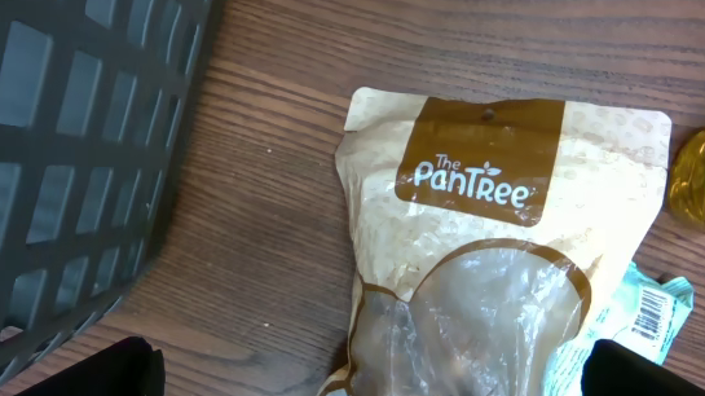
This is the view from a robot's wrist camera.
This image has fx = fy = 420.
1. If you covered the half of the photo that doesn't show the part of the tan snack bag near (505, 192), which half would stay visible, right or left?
right
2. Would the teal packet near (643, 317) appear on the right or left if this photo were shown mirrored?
left
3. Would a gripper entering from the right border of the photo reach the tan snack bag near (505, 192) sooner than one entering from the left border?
yes
